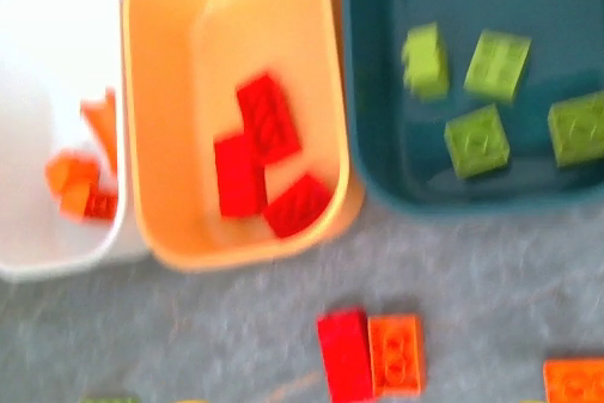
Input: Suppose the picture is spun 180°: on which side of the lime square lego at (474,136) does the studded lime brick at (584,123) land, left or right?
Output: left
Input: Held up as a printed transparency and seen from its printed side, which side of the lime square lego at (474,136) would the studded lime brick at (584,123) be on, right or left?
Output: right
